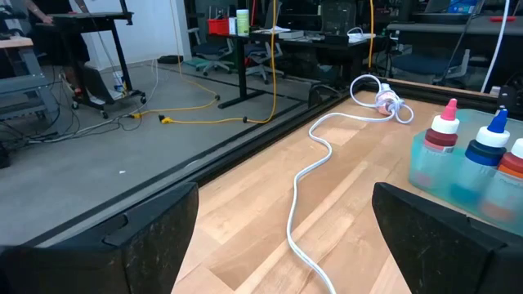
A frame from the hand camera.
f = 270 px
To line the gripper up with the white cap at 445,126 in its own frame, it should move 8.2 in right and 1.0 in down.
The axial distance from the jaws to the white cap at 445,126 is 8.4 in.
